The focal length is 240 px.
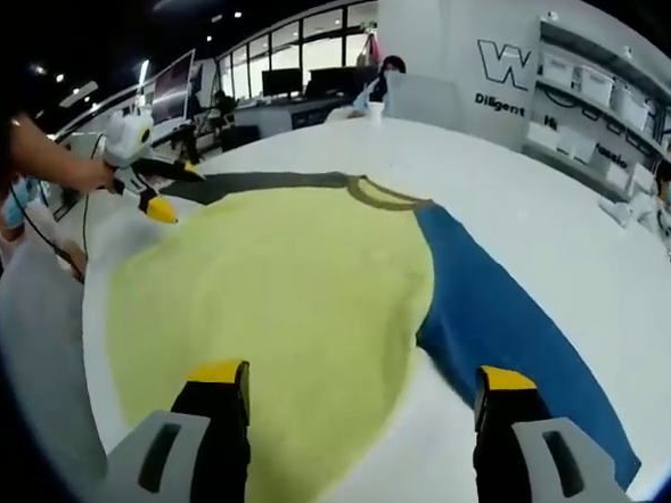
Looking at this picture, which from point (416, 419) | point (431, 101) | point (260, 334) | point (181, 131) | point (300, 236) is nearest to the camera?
point (416, 419)

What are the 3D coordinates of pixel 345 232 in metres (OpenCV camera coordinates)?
(0.012, -0.021, 0.273)

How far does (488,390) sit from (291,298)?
0.552 ft

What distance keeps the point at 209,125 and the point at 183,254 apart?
4.887 metres

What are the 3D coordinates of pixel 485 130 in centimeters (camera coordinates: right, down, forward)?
(147.9, -124.8, 185.7)

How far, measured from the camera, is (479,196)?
1.152 ft

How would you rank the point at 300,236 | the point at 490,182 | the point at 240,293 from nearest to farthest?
the point at 240,293 → the point at 300,236 → the point at 490,182

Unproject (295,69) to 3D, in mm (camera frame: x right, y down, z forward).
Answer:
(-554, -2265, 2357)

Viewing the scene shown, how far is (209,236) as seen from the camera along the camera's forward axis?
0.289m

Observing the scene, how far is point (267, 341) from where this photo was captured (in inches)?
6.80

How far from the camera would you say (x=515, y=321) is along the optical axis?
164mm

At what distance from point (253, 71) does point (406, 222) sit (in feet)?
19.728

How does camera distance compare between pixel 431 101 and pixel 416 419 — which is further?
pixel 431 101

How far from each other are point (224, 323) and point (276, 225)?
5.61 inches

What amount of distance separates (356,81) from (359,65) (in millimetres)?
199

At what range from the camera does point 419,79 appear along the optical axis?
0.955 m

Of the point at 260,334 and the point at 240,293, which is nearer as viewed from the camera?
the point at 260,334

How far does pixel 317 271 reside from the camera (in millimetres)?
229

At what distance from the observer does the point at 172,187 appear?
468 mm

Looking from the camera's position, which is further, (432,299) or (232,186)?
(232,186)

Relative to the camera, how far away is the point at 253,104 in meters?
2.235

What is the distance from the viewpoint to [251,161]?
529 mm

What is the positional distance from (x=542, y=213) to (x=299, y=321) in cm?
44.3
